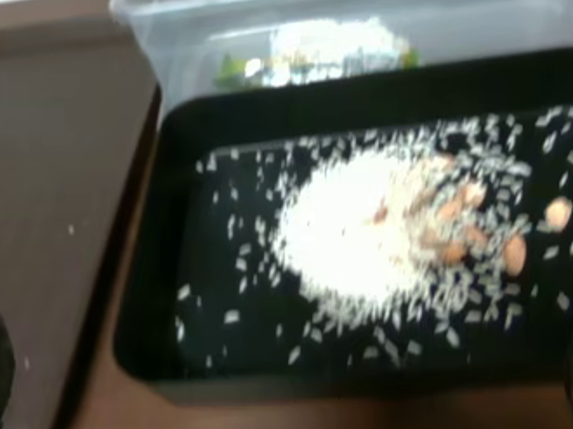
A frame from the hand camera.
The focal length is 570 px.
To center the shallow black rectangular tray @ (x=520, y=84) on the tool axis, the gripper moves 14.3 cm right and 2.8 cm down.
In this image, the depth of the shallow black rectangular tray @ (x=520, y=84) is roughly 34.1 cm.
